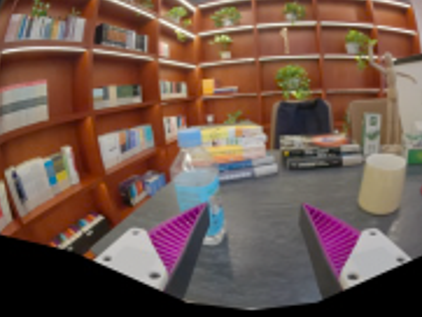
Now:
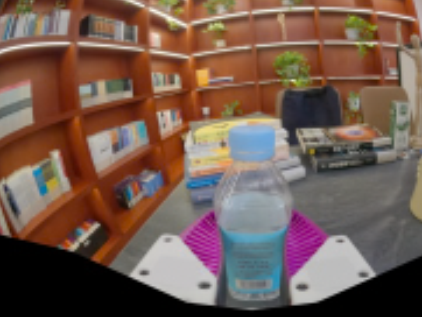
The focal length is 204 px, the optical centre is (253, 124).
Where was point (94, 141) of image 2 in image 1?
[103, 140]
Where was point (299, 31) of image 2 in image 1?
[301, 45]
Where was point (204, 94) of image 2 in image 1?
[208, 103]
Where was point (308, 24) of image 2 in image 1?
[310, 38]
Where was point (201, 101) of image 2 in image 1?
[206, 109]
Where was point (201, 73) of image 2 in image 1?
[207, 82]
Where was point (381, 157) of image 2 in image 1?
[346, 160]
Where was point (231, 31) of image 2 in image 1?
[237, 43]
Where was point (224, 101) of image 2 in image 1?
[228, 110]
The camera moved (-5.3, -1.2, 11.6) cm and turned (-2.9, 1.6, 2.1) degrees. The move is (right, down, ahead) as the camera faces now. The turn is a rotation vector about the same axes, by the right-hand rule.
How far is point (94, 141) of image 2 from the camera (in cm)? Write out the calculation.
Same point in image 1: (103, 140)
Lens distortion: too large to triangulate
Depth ≈ 106.4 cm
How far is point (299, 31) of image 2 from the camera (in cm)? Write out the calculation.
Same point in image 1: (301, 45)
Lens distortion: too large to triangulate
Depth ≈ 228.2 cm
